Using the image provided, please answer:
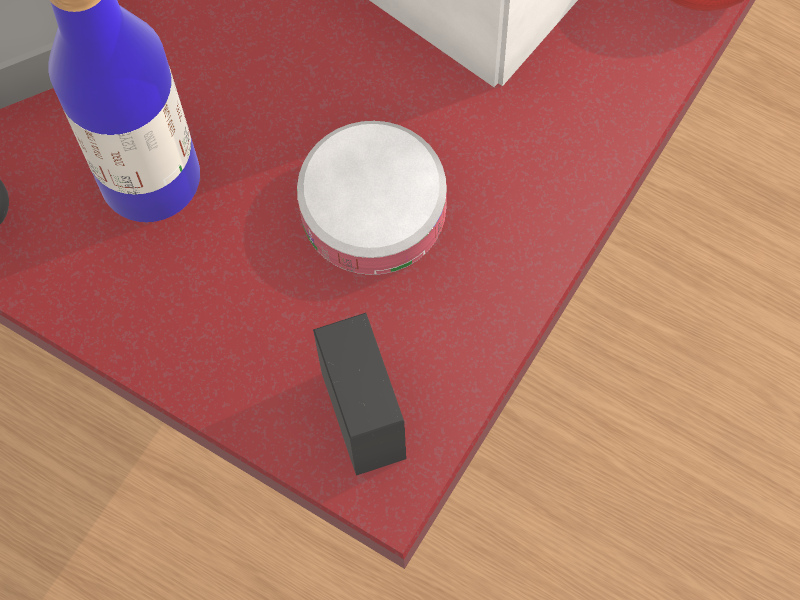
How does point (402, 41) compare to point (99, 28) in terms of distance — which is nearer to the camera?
point (99, 28)

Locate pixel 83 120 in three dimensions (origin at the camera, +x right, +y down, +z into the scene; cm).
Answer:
(-16.3, -9.2, 84.6)

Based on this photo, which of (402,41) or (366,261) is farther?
(402,41)

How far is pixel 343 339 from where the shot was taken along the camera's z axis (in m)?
0.855

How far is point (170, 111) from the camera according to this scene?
0.873 metres

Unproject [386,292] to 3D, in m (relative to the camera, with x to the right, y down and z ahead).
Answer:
(-0.008, -0.004, 0.945)

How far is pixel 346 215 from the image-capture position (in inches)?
36.38

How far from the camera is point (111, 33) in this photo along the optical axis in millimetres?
796

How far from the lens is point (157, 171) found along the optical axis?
90.7cm

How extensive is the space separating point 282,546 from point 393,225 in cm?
73.1

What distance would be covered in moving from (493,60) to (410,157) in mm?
80

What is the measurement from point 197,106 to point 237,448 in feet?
0.705

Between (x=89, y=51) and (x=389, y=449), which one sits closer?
(x=89, y=51)

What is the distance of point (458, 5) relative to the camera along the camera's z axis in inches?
36.83

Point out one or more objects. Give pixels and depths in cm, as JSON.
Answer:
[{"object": "box", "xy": [361, 393], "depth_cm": 84.5}]

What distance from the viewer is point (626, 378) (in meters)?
1.641

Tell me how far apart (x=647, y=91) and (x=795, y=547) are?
731 millimetres

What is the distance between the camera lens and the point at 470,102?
987 millimetres
